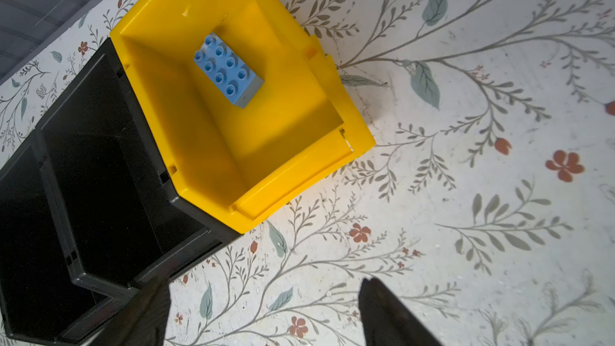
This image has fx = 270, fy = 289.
To face the blue lego head-on, the hand should translate 1.2 in to the left and 1.1 in up.
Along the tool axis, the yellow bin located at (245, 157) sits beyond the tool tip by 5.9 in.
Relative to the jaws, the side-to-side position of the yellow bin is 0.9 in to the left.
